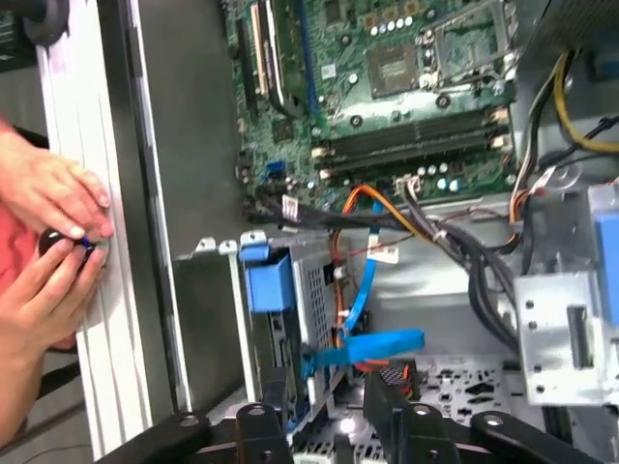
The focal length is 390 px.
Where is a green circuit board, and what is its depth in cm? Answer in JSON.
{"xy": [364, 70], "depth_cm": 34.4}
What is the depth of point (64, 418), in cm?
128.3
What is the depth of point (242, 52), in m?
0.38
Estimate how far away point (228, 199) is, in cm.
35.4
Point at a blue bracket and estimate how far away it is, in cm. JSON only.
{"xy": [383, 345], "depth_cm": 19.5}
